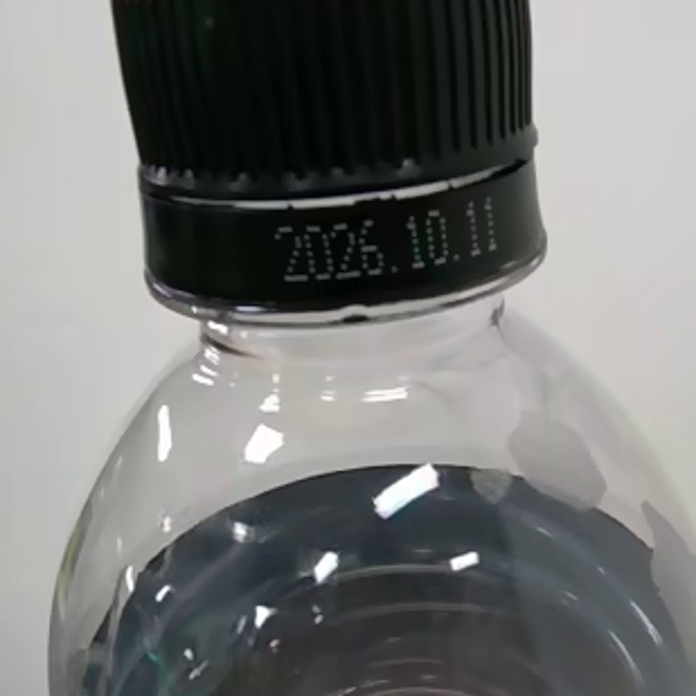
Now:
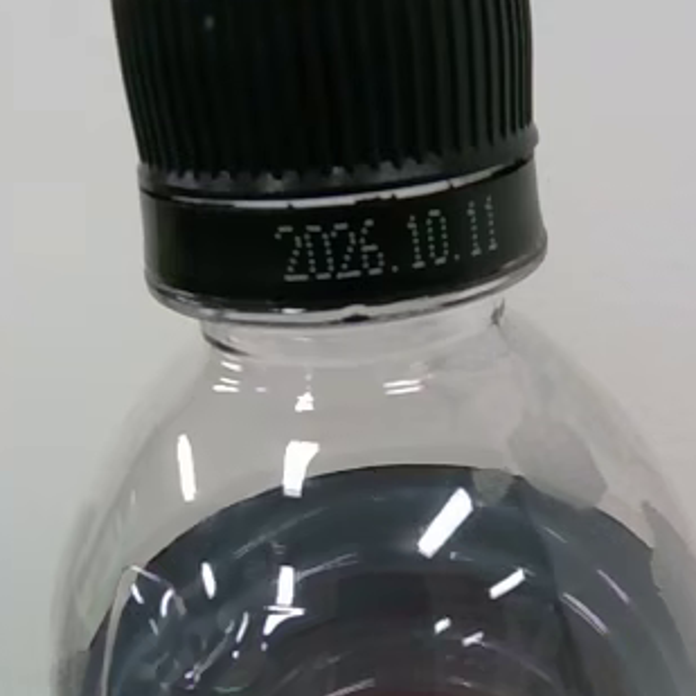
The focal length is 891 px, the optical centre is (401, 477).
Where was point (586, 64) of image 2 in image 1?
out of view
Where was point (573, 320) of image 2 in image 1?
out of view
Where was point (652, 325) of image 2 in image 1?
out of view
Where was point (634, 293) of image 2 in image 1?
out of view
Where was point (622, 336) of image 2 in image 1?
out of view
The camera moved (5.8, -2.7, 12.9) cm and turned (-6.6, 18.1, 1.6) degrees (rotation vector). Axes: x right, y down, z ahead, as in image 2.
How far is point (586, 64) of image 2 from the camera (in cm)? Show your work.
In image 1: out of view, so can't triangulate
Depth ≈ 27.9 cm
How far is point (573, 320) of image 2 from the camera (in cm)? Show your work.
In image 1: out of view, so can't triangulate
Depth ≈ 30.4 cm
